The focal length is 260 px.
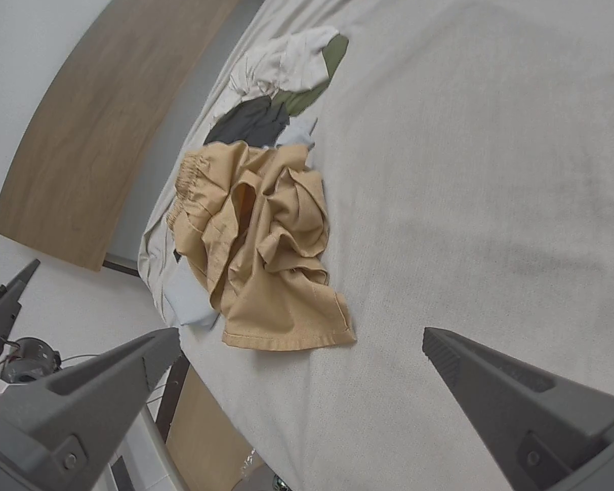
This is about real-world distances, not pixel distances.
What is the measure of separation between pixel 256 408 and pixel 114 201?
763 mm

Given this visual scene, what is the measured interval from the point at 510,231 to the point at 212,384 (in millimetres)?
416

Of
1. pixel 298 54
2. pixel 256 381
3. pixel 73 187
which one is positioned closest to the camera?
pixel 256 381

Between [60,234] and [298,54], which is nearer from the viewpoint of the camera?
[298,54]

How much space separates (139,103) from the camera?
2.232 feet

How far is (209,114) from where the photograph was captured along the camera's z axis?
69.3 centimetres

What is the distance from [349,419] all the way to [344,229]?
7.45 inches

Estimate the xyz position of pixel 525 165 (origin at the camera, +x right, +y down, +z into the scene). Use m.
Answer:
(0.183, -0.058, 0.173)

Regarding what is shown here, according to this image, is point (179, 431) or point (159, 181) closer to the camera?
point (159, 181)

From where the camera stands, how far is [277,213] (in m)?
0.278

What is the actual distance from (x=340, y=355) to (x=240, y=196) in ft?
0.643

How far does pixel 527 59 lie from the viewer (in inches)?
6.72

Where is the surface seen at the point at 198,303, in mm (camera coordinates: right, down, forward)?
(-167, 94, 393)

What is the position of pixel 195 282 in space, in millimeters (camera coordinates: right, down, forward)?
(-184, 65, 418)

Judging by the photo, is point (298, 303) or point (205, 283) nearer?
point (298, 303)

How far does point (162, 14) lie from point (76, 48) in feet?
1.073

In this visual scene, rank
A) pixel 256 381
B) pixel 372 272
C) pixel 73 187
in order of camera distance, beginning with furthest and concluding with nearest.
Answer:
pixel 73 187 → pixel 256 381 → pixel 372 272

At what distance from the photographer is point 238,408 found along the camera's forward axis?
0.322 metres

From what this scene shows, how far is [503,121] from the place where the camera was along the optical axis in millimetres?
189

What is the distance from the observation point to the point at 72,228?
64.4 centimetres

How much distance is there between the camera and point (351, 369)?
237 mm

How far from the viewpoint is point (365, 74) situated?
31.9cm

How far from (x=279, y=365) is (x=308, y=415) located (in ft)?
0.213
